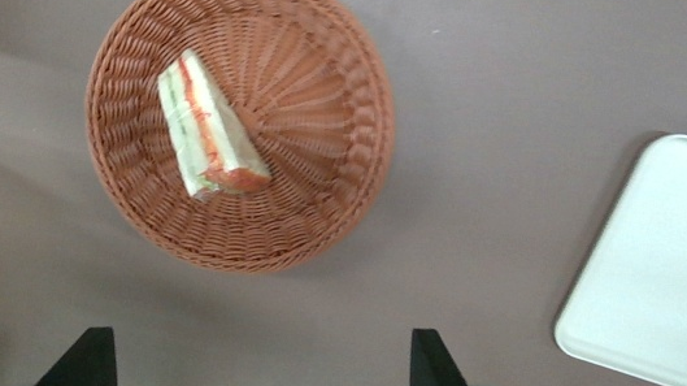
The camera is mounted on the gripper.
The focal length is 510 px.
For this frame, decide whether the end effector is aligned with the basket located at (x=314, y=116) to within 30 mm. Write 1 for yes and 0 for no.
0

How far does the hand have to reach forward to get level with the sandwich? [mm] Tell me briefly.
Still 279 mm.

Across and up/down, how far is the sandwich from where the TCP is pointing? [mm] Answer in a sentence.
You'd go 69 mm left and 45 mm up.

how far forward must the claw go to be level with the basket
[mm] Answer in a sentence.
It's 359 mm.

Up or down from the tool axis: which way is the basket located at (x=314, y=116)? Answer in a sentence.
It's up in the gripper's frame.

